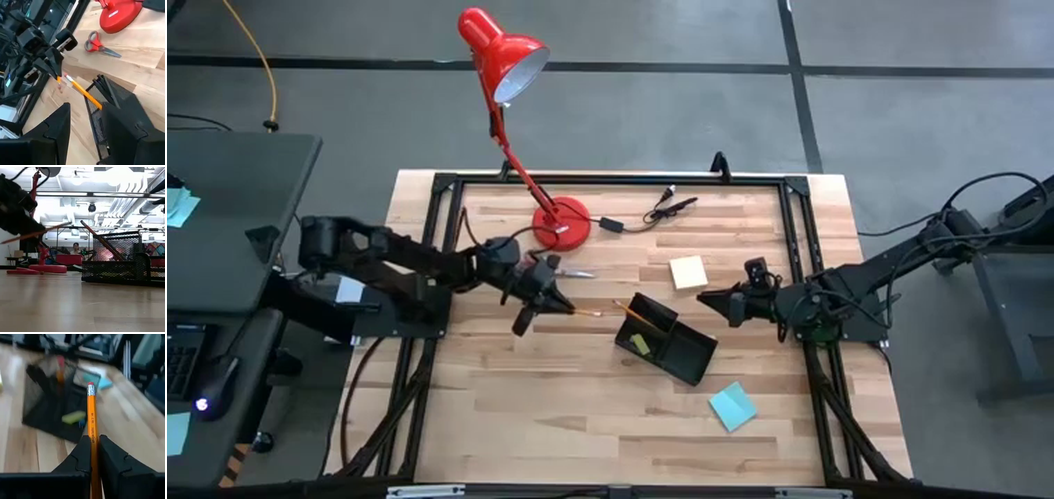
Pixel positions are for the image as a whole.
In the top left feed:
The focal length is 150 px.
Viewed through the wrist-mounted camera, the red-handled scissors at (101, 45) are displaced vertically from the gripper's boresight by 0.1 inches up.
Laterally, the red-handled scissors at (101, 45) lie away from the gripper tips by 2.9 inches to the right.
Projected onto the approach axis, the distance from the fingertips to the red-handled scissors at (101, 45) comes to 15.1 inches.
